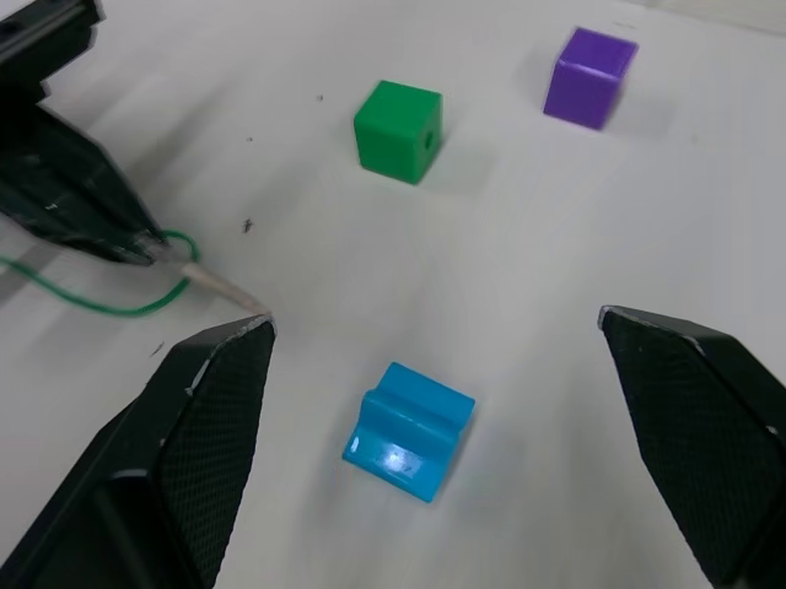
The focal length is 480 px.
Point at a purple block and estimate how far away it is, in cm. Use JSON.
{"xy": [591, 68], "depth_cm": 21.0}
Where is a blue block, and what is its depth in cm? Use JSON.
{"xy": [413, 417], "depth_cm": 14.4}
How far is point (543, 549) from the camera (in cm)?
13.7
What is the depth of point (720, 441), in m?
0.067
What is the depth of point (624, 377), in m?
0.095
